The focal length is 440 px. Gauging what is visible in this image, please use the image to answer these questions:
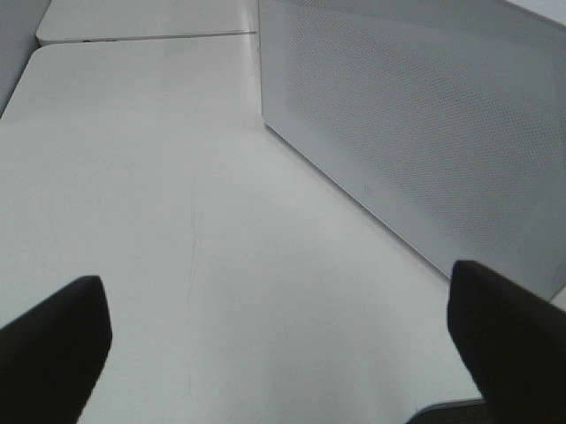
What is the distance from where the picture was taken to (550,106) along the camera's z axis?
0.843 ft

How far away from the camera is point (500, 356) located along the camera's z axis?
0.322 feet

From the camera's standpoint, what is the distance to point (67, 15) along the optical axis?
0.78 m

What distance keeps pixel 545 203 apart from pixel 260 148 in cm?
32.5

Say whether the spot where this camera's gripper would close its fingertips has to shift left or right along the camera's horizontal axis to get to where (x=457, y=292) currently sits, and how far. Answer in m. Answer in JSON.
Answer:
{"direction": "right", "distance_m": 0.047}

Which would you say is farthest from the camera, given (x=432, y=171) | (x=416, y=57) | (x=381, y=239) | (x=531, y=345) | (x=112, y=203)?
(x=112, y=203)

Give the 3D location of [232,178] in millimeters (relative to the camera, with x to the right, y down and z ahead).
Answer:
(-57, -16, 507)

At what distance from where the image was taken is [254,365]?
0.36 m

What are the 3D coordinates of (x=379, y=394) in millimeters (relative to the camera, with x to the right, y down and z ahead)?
(78, 160, 348)

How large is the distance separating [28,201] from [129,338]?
218 millimetres

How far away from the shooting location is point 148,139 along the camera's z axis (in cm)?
55.7

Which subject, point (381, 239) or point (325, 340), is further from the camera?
point (381, 239)

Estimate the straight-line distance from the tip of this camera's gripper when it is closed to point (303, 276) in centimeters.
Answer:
30.3

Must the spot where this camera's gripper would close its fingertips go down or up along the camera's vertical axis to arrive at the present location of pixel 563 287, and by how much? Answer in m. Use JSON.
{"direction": "down", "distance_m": 0.035}

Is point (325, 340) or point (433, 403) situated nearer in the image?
point (433, 403)

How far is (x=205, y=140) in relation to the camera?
552 mm

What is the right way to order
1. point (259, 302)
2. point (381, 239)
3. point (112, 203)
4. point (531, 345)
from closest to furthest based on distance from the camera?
point (531, 345) → point (259, 302) → point (381, 239) → point (112, 203)

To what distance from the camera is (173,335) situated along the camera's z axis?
1.261 feet

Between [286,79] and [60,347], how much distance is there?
1.348 ft

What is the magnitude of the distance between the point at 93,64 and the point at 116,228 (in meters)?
0.33

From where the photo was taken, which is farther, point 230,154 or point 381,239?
point 230,154

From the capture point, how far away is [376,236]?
44.9 centimetres

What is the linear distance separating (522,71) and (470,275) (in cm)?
20.2

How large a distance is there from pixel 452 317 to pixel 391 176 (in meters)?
0.29

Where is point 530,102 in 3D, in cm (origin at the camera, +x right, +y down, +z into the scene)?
(15.0, -5.5, 26.6)

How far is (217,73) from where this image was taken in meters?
0.65

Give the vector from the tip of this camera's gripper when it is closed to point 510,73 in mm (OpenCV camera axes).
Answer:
(139, -104, 147)
